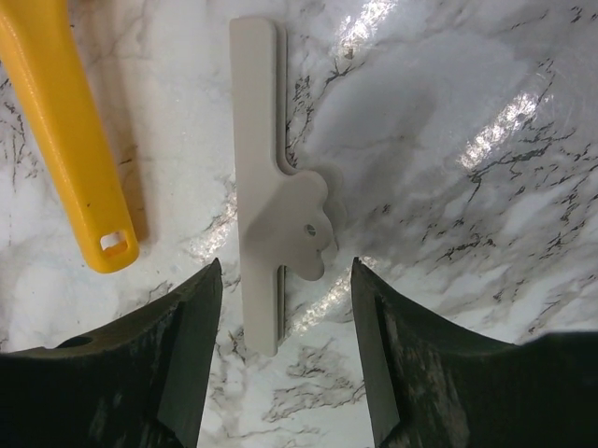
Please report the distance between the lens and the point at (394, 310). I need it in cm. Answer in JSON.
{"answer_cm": 9.7}
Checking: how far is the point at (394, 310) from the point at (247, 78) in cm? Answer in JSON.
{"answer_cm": 10.0}
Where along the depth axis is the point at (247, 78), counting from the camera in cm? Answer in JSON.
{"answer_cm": 13.9}
